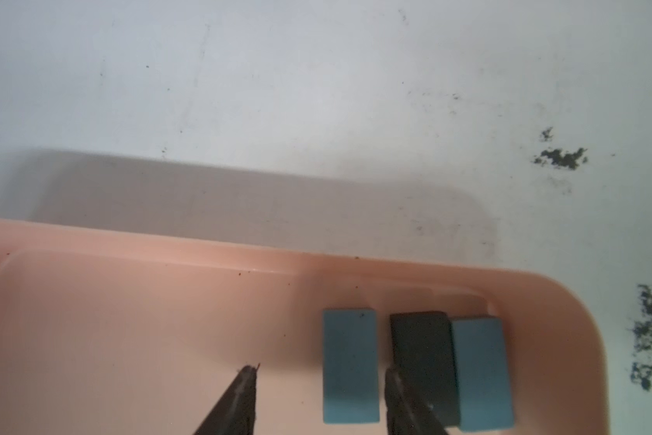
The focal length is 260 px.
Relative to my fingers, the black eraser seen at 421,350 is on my right.
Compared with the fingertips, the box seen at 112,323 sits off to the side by 10.2 centimeters to the left.
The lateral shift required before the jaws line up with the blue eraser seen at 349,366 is 1.2 centimeters to the right.
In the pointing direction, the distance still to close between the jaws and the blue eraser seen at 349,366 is 1.6 centimeters.
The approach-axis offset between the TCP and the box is 3.1 centimeters.
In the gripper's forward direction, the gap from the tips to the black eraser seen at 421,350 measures 2.0 centimeters.
